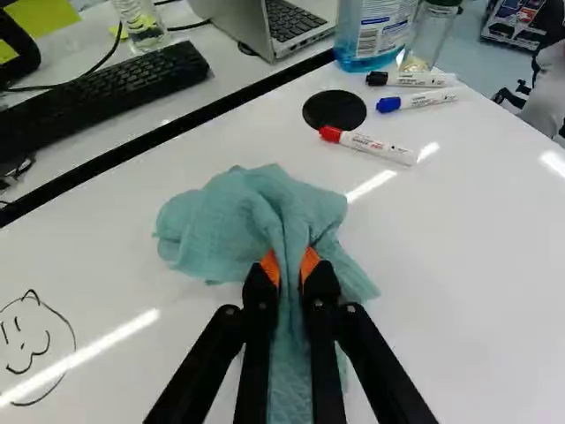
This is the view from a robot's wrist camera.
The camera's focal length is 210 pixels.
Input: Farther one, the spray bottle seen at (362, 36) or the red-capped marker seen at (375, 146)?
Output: spray bottle
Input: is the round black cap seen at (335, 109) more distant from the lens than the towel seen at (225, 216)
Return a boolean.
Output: true
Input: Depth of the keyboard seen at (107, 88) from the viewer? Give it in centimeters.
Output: 30.3
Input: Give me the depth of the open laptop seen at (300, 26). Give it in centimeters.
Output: 36.2
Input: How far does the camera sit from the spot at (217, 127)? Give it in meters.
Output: 0.301
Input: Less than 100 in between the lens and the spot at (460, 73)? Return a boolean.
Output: true
